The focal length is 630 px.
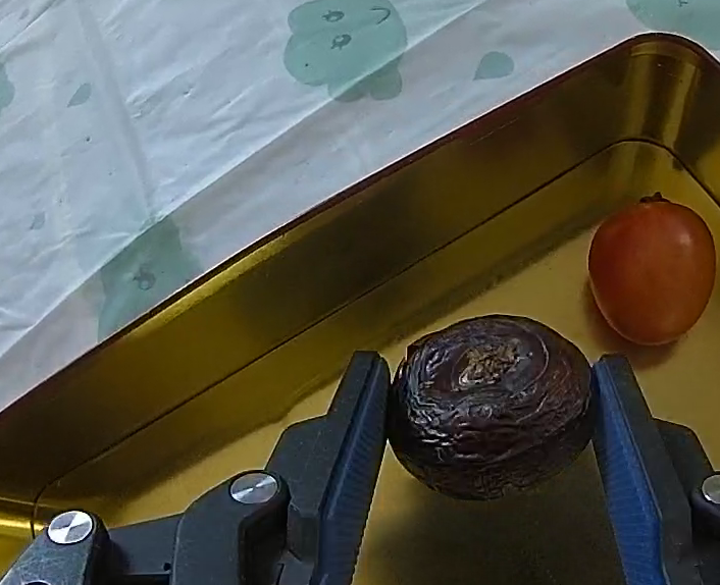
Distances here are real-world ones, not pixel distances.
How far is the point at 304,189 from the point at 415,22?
74 mm

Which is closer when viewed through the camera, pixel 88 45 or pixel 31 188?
pixel 31 188

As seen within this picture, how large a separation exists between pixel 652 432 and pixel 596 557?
6.5cm

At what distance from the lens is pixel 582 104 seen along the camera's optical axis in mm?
140

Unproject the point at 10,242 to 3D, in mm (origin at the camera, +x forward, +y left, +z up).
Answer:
(224, 141, 15)

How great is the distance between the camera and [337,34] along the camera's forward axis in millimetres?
214

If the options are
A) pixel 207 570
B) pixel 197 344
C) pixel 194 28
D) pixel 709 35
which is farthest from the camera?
pixel 194 28

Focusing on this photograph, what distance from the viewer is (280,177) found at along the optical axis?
19.7cm

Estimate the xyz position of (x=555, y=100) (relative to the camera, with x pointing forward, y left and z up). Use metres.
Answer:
(0.133, -0.044, 0.044)

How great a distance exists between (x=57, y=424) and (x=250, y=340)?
0.06 metres

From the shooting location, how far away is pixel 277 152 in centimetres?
20.2

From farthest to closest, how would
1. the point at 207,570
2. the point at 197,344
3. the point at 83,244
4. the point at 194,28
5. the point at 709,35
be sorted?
the point at 194,28
the point at 83,244
the point at 709,35
the point at 197,344
the point at 207,570

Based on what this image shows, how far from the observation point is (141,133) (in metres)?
0.22

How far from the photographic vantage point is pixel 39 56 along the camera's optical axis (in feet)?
0.86

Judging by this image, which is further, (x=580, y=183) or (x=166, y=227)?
(x=166, y=227)

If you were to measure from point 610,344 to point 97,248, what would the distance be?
16.9cm

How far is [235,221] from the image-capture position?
0.20 metres

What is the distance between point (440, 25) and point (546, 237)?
0.09m

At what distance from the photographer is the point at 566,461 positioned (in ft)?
0.35

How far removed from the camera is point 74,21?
0.27 m

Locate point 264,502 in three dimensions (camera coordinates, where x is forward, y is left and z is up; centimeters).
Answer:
(8.3, 1.4, -2.9)

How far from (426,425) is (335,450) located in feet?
0.08

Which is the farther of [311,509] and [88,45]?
[88,45]
